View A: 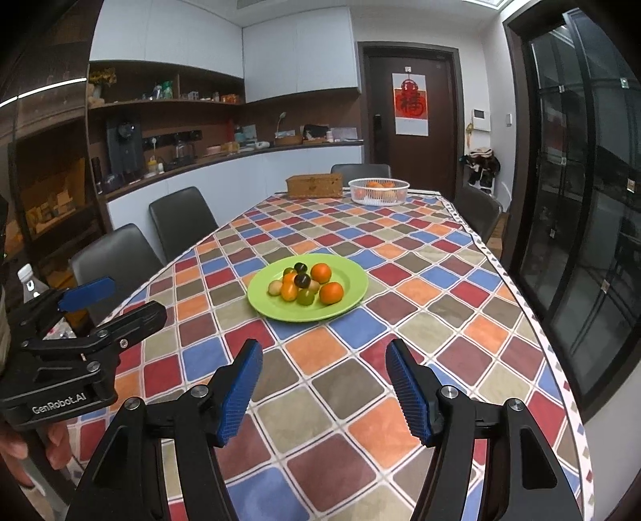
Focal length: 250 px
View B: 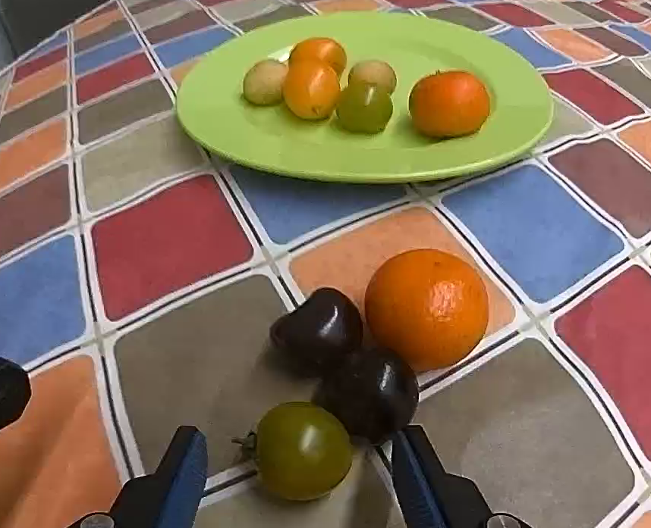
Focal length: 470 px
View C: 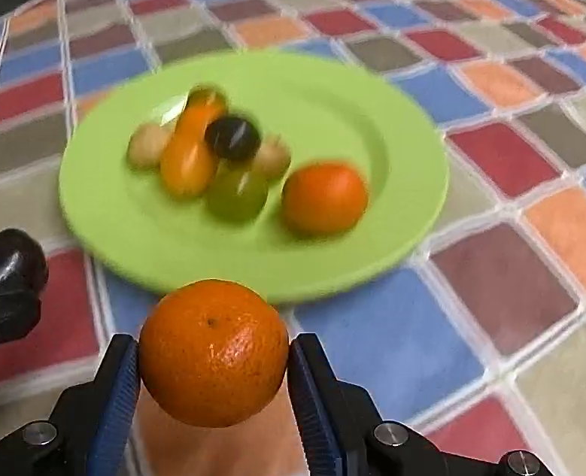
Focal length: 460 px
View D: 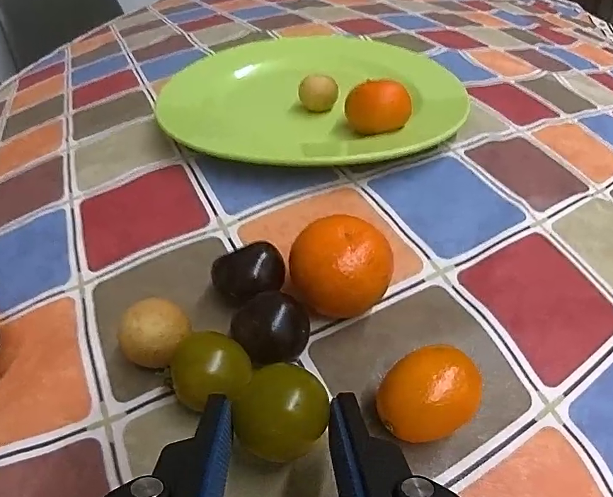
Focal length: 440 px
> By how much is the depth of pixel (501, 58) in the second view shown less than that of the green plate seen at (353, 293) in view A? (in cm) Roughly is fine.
14 cm
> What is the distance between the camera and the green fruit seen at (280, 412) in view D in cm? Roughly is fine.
about 12 cm
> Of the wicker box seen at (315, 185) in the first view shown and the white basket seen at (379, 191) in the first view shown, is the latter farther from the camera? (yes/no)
no
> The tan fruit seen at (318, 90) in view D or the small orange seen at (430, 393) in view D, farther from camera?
the tan fruit
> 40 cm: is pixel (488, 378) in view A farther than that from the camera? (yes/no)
no
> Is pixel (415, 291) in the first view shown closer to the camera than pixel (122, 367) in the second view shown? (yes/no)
no
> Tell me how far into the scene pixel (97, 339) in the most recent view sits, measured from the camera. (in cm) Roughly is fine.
about 17 cm
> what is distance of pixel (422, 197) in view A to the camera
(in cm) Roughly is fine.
about 106 cm
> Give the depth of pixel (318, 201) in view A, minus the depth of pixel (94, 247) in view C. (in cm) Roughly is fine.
86 cm
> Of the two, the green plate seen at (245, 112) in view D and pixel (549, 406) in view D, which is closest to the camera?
pixel (549, 406) in view D
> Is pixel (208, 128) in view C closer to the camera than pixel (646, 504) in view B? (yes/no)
no
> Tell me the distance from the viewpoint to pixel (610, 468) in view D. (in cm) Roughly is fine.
about 12 cm
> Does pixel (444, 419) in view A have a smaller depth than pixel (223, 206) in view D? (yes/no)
yes
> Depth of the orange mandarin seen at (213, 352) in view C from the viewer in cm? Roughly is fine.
about 10 cm
